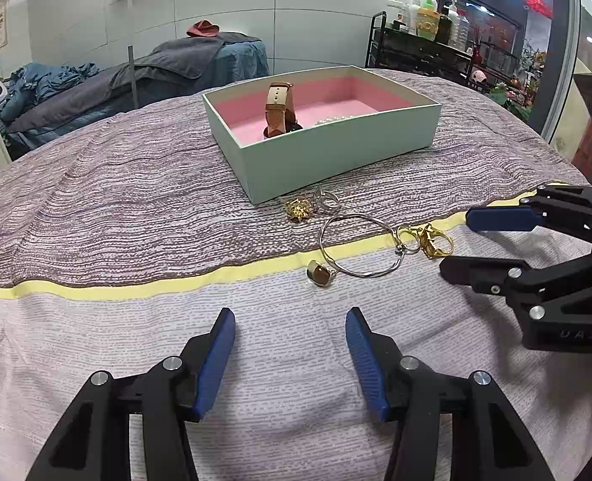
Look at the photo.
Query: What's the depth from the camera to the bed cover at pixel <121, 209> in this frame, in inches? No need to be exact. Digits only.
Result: 7
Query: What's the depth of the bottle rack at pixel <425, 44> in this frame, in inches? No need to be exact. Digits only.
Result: 24
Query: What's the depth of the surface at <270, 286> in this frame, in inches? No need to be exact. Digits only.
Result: 6
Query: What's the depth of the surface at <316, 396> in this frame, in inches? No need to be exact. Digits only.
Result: 4
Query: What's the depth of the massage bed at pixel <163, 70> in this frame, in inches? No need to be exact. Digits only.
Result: 24
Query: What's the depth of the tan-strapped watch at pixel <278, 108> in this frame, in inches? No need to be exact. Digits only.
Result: 8
